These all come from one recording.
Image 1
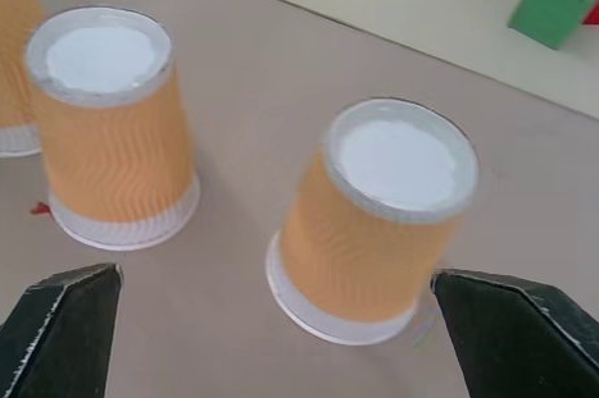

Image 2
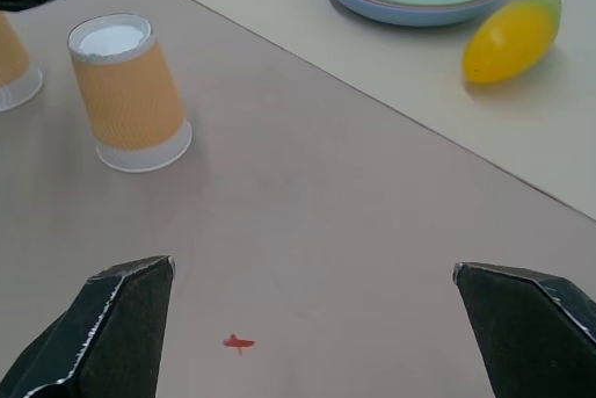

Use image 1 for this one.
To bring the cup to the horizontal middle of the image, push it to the left.
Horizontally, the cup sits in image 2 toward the left.
